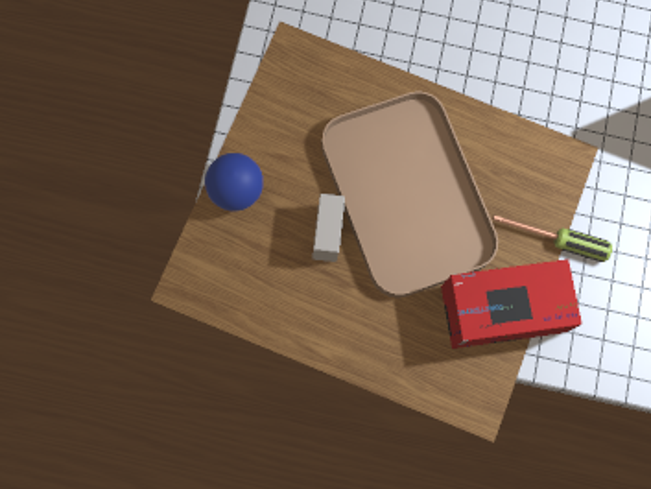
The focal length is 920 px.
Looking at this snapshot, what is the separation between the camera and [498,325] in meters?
1.00

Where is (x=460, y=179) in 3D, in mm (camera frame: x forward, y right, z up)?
(1100, 161, 77)

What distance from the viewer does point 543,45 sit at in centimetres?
115.2

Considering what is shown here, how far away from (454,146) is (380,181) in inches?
3.92

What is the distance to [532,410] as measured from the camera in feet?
5.78

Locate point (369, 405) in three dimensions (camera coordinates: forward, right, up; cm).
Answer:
(175.0, 8.5, -30.6)

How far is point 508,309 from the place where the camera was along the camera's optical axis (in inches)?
39.40

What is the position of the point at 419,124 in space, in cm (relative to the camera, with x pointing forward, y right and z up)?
(111.5, 11.4, 14.5)

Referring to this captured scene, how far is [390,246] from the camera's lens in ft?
3.53

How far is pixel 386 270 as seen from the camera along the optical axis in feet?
3.51

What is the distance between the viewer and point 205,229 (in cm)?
107.4

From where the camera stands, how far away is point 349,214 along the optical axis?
106.4 cm

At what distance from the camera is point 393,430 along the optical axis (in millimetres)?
1740
